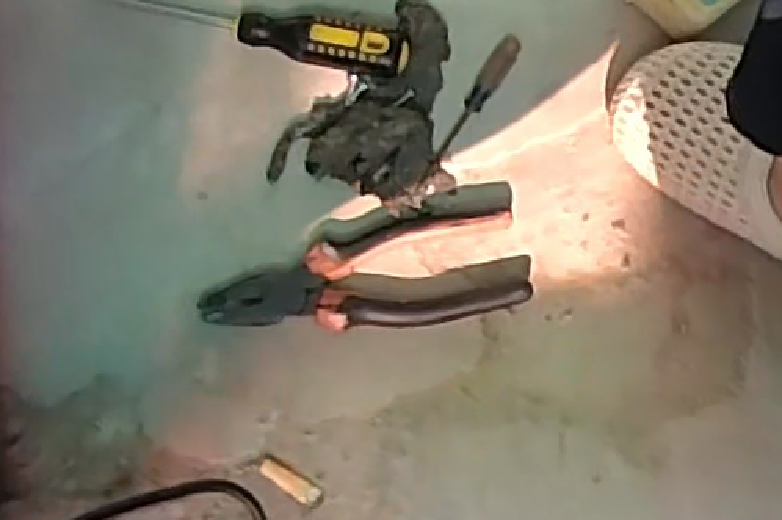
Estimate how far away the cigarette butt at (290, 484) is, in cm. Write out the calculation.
Edge pixels: (260, 460), (320, 502)
Real size across the view ≈ 4.3 cm
Apparent size = √((320 - 260)² + (502 - 460)²) = 73 px
Focal length ≈ 960 px
Depth = focal length · real size / apparent size = 960 · 4.3 / 73 = 56.5 cm
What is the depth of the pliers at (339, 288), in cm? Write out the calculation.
Edge pixels: (206, 322), (521, 255)
Real size across the view ≈ 19.4 cm
Apparent size = √((521 - 206)² + (322 - 255)²) = 322 px
Depth = focal length · real size / apparent size = 960 · 19.4 / 322 = 57.8 cm
